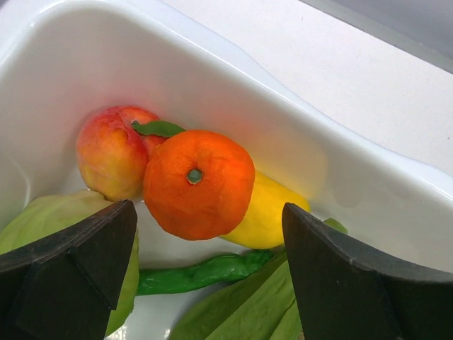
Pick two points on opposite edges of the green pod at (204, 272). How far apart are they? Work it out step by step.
True span ~ 2.0 cm
Endpoints: (203, 262), (207, 285)
Apparent span = sqrt((207 - 203)**2 + (285 - 262)**2) = 23 px
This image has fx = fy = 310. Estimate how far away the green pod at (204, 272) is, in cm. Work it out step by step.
Distance from the camera = focal length * true span / apparent span = 310 * 2.0 / 23 = 27.0 cm
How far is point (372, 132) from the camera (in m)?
0.327
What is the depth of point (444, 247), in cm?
19.6
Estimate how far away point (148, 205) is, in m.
0.187
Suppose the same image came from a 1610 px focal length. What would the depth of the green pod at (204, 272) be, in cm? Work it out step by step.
Distance from the camera = focal length * true span / apparent span = 1610 * 2.0 / 23 = 140.0 cm
